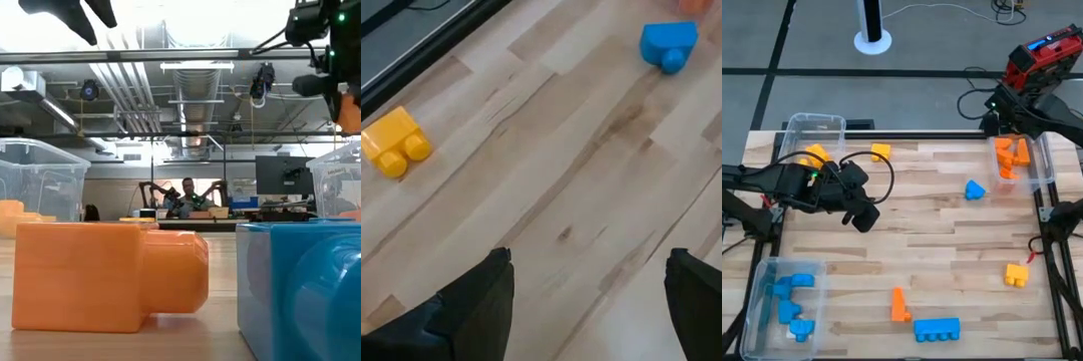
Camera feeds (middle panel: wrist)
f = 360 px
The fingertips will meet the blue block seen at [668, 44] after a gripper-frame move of 122 mm right, 88 mm up and 374 mm forward.
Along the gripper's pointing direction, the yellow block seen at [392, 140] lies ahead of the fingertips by 288 mm.
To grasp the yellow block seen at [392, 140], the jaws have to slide left.
